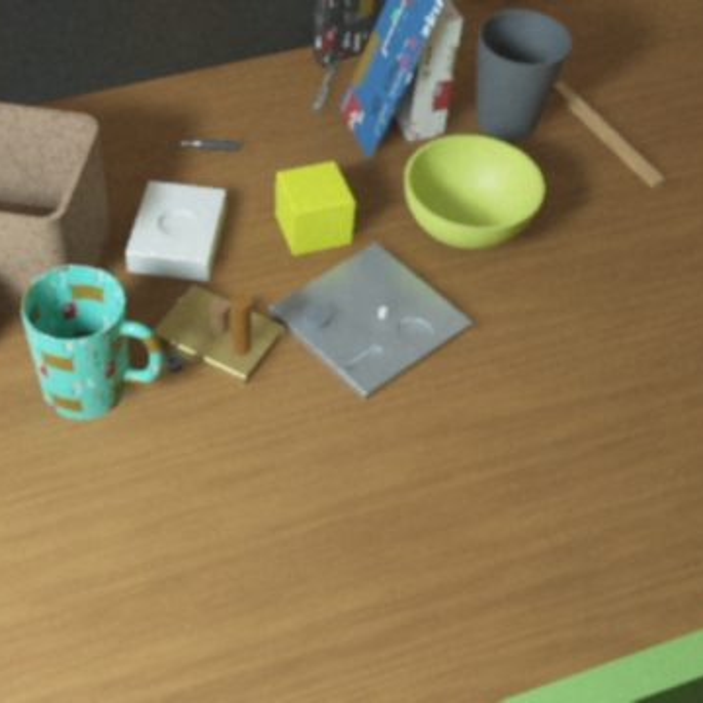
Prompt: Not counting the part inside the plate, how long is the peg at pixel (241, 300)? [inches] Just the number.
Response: 2.3

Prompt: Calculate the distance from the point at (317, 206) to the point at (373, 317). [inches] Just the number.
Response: 4.3

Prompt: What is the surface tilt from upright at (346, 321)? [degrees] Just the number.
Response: 90

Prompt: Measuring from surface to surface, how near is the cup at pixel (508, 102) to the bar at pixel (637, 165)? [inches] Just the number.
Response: 1.4

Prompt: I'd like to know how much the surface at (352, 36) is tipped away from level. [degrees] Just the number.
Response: 90

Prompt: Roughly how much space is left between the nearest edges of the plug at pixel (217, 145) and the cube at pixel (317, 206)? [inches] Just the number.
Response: 3.6

